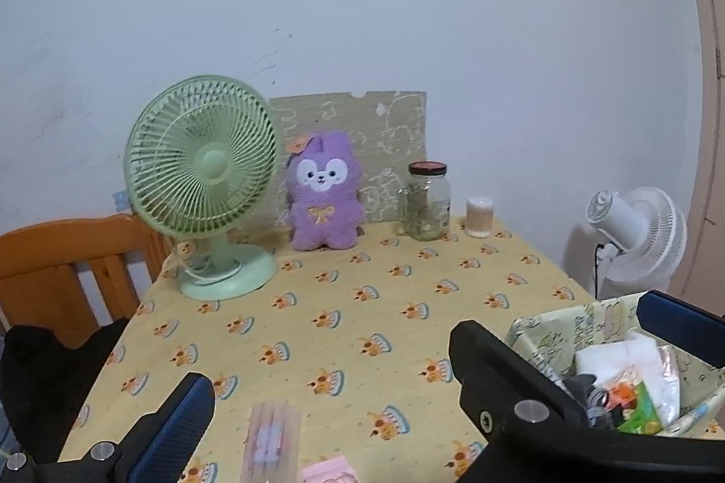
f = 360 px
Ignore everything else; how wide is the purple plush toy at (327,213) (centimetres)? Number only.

12.4

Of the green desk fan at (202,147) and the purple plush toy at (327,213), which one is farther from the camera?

purple plush toy

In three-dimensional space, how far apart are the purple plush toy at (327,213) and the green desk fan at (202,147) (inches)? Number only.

10.7

